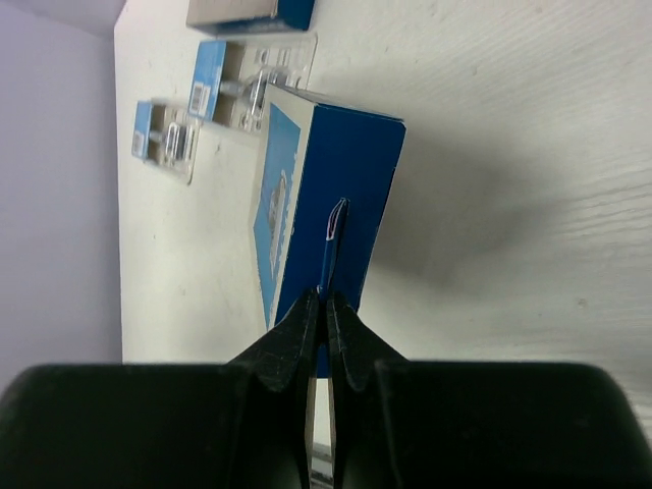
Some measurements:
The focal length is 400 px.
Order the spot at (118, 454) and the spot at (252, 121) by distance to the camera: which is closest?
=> The spot at (118, 454)
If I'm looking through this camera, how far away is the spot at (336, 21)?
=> Approx. 29.7cm
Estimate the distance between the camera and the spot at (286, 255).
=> Approx. 13.2cm
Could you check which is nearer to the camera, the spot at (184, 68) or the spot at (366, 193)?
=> The spot at (366, 193)
